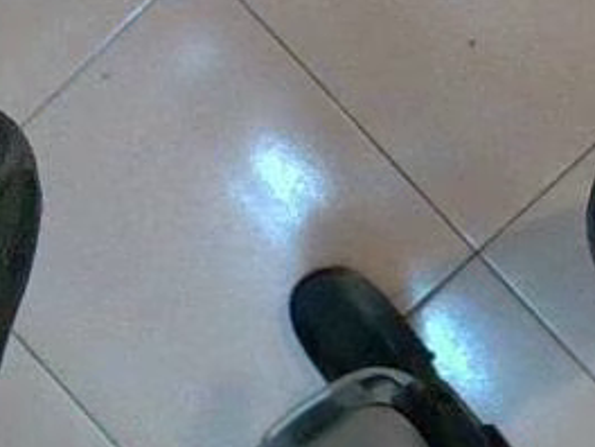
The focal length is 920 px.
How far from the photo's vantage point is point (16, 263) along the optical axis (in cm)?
9.8

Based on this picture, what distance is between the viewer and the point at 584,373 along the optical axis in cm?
67.8

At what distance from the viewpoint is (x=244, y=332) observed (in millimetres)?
681

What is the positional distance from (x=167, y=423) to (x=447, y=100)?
0.32 metres

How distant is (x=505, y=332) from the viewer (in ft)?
2.21

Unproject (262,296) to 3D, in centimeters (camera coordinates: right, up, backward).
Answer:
(-2.7, -5.3, -67.7)

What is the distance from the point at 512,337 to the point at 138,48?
34.5cm

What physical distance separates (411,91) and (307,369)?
21.8 centimetres

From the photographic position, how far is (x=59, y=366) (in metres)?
0.69

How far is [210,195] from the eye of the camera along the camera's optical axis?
667 mm

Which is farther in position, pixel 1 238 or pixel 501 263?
pixel 501 263

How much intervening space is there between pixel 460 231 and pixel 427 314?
0.218 feet

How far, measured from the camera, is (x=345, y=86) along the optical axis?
2.141ft

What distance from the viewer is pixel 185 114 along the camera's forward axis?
657 millimetres

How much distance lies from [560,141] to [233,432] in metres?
0.32

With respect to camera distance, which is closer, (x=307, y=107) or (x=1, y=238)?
(x=1, y=238)

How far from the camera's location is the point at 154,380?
68.7cm

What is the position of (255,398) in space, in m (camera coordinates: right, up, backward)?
(-0.032, -0.129, -0.687)

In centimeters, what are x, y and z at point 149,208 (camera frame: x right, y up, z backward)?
(-11.1, 1.1, -67.0)

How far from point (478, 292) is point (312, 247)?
0.12 metres
